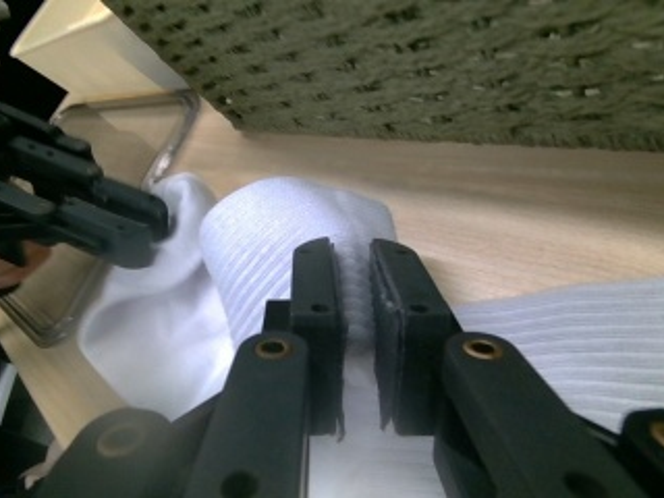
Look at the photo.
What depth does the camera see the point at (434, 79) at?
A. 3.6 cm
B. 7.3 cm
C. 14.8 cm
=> C
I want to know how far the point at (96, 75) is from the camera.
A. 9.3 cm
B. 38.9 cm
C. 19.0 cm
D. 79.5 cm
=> B
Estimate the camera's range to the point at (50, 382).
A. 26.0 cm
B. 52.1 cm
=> A
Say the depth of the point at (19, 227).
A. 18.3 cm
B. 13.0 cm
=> A
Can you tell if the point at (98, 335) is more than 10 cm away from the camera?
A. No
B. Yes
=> B
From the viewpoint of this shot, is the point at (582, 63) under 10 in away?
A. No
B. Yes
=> B
